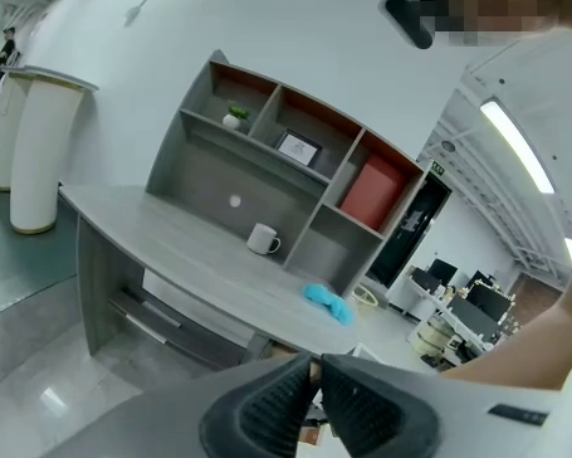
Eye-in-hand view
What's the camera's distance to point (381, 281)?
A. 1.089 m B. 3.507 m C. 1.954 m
B. 3.507 m
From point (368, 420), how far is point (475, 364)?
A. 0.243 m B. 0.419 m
A. 0.243 m
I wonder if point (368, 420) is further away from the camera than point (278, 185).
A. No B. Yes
A. No
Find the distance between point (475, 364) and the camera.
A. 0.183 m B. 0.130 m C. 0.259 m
B. 0.130 m
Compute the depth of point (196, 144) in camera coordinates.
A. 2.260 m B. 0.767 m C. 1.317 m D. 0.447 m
B. 0.767 m
